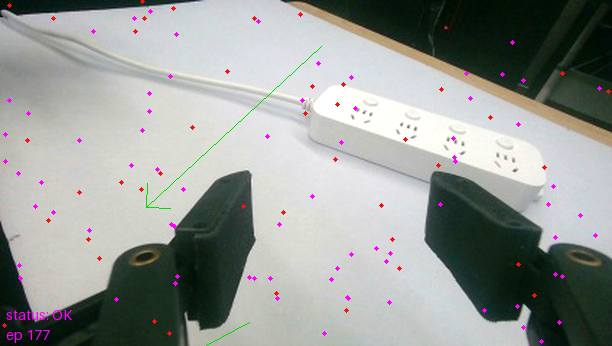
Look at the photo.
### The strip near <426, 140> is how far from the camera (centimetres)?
It's about 26.1 cm away.

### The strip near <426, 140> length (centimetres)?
It's 19.2 cm long.

